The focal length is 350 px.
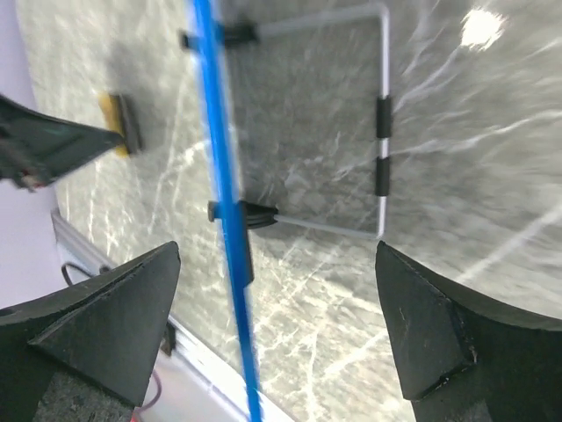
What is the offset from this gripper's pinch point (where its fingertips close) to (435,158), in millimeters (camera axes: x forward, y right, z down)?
(66, 98, -50)

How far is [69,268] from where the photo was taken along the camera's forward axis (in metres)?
0.736

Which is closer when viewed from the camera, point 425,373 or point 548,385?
point 548,385

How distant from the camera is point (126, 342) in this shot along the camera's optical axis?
10.2 centimetres

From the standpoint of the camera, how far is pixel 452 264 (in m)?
0.230

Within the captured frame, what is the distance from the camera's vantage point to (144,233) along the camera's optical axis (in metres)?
0.483

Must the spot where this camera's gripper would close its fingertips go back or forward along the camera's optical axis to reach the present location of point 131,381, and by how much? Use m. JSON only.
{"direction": "back", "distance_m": 0.044}

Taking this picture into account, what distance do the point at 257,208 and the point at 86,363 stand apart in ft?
0.779

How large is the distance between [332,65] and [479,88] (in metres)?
0.094

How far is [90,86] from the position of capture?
1.454 feet

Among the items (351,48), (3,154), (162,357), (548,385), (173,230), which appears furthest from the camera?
(162,357)

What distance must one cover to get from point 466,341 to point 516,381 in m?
0.015

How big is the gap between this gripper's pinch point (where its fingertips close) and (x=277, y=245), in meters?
0.178

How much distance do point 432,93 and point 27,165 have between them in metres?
0.326

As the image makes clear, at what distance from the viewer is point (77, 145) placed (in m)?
0.327

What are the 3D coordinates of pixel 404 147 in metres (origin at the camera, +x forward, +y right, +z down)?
(0.225, 0.076, -0.040)

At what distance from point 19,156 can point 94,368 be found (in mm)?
287

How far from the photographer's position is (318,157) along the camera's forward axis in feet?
0.877

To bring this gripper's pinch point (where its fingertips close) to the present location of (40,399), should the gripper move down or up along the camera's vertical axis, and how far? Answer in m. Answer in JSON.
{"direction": "down", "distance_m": 0.020}

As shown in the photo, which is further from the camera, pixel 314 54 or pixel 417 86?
pixel 314 54

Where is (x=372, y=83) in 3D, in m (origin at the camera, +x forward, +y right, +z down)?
(0.224, 0.055, -0.082)

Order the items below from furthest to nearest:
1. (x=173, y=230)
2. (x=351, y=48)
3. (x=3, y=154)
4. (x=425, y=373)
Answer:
(x=173, y=230)
(x=3, y=154)
(x=351, y=48)
(x=425, y=373)

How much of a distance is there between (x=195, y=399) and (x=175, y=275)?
517 mm

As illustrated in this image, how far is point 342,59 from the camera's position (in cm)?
23.1

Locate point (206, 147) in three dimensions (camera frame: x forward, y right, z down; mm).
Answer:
(344, -81, -62)

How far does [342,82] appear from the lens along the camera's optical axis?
0.774 ft
